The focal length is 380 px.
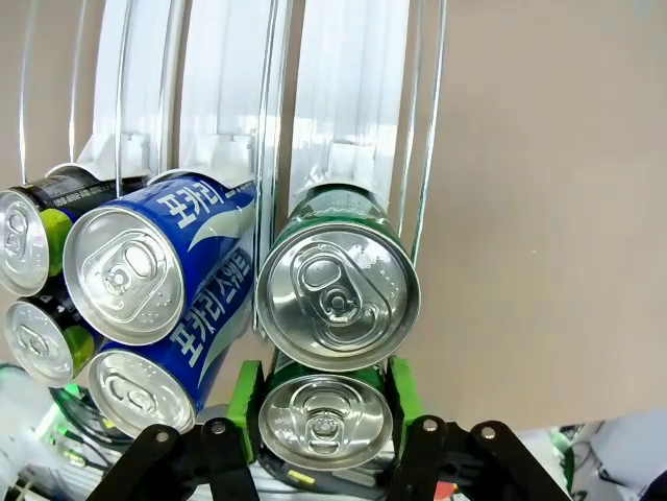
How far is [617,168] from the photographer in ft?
0.764

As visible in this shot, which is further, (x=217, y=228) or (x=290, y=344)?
(x=217, y=228)

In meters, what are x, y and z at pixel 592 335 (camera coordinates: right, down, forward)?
(0.232, 0.066, 0.284)

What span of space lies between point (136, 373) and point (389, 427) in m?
0.096

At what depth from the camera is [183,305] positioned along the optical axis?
0.119m

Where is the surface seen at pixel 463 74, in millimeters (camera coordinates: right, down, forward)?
(83, -122, 217)

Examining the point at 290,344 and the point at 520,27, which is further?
the point at 520,27

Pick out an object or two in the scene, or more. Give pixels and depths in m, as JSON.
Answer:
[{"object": "rack", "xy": [349, 94], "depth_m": 0.219}]

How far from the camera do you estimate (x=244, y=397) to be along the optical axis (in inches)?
4.65

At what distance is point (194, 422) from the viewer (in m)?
0.137

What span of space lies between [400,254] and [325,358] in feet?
0.135

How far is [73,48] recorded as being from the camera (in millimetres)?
206

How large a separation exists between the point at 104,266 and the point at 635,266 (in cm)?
37.4

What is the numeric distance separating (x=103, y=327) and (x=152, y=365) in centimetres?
2.4

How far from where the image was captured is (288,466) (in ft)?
1.529

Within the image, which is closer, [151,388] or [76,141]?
[151,388]

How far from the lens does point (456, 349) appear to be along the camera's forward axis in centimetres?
28.7

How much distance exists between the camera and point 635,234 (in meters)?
0.251
